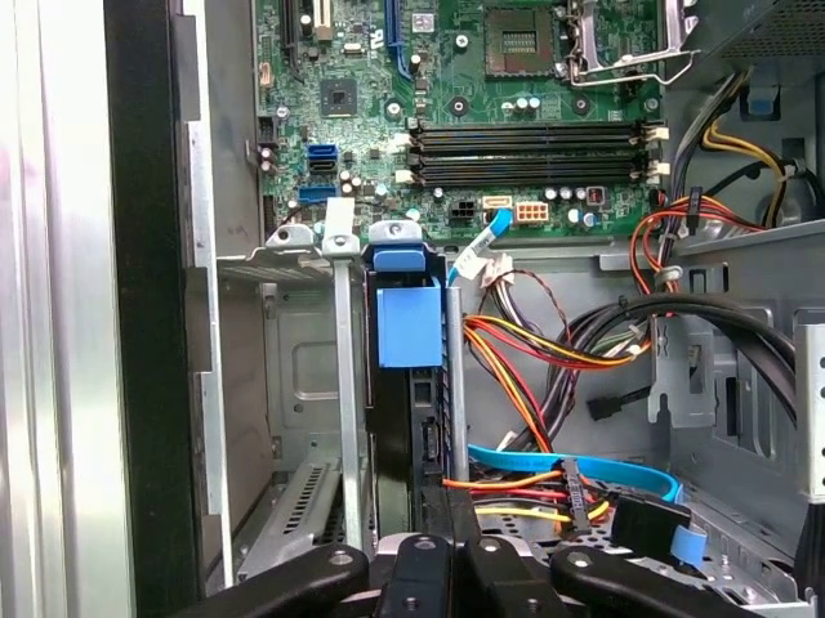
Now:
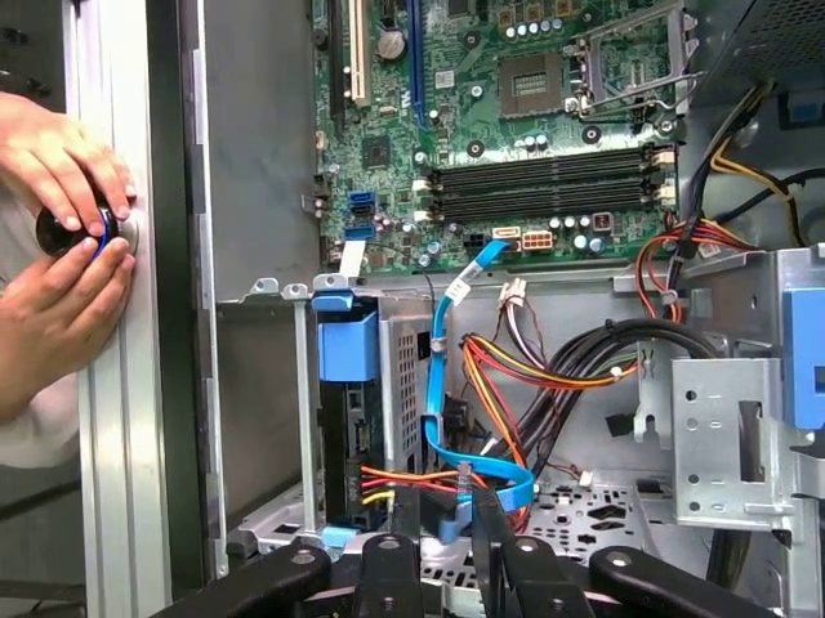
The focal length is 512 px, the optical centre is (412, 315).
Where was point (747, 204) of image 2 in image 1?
[716, 187]
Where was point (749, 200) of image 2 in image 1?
[718, 183]
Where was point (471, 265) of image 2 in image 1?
[483, 234]
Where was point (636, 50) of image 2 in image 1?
[623, 23]
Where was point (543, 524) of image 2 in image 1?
hidden
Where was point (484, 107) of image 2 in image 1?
[467, 61]
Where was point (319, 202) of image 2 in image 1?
[266, 152]
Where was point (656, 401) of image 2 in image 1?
[671, 378]
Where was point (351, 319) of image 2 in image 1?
[417, 284]
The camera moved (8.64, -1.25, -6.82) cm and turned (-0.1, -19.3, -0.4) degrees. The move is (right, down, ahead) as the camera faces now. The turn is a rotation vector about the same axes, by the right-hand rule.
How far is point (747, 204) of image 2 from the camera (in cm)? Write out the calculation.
Same point in image 1: (716, 187)
Lens distortion: small
Corrected for the turn = (716, 187) rotated by (0.1, 19.3, 0.4) degrees = (1024, 146)
Parallax in x = 1024 - 747 = 277 px
Pixels from centre = 1024 - 412 = 612 px
Depth = (focal length · move right - pixels from centre · move ahead) / parallax = (512 · 8.64 - 612 · (-6.82)) / 277 = (4423.68 - (-4173.84)) / 277 = 8597.52 / 277 = 31.0 cm
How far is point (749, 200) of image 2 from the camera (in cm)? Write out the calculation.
Same point in image 1: (718, 183)
Lens distortion: small
Corrected for the turn = (718, 183) rotated by (0.1, 19.3, 0.4) degrees = (1028, 141)
Parallax in x = 1028 - 749 = 279 px
Pixels from centre = 1028 - 412 = 616 px
Depth = (focal length · move right - pixels from centre · move ahead) / parallax = (512 · 8.64 - 616 · (-6.82)) / 279 = (4423.68 - (-4201.12)) / 279 = 8624.8 / 279 = 30.9 cm
